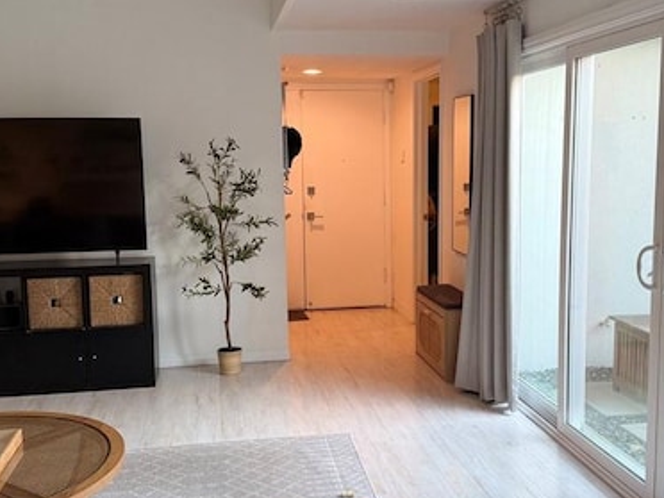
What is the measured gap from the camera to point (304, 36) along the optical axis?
541 centimetres

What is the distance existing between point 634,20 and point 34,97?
373 cm

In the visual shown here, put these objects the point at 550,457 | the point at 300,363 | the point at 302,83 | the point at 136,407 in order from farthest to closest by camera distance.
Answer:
the point at 302,83 → the point at 300,363 → the point at 136,407 → the point at 550,457

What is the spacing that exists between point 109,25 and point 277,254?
6.19ft

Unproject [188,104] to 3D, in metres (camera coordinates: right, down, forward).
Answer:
(-0.97, -0.97, 5.26)

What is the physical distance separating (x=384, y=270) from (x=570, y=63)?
408 centimetres

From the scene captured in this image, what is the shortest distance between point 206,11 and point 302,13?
0.82 m

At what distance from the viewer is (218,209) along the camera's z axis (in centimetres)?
510

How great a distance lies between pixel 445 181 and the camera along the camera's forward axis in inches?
225

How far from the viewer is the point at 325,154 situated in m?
7.31

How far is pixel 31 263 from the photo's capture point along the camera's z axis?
4985 millimetres

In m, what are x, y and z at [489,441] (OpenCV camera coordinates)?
(0.81, 0.99, 3.94)

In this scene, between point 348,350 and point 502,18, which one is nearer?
point 502,18

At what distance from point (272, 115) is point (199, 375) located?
6.06 ft

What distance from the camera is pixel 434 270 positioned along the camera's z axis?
674 centimetres

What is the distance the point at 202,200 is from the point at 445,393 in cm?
209

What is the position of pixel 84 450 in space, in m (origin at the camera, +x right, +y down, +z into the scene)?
(-0.84, 0.69, 2.66)

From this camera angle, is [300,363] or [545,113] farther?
[300,363]

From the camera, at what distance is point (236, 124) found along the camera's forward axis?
5.33m

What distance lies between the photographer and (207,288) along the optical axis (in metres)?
5.35

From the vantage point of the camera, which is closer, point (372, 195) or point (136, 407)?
point (136, 407)

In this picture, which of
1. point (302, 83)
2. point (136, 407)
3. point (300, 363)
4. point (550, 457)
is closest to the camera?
point (550, 457)

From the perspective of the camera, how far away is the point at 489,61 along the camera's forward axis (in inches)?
170
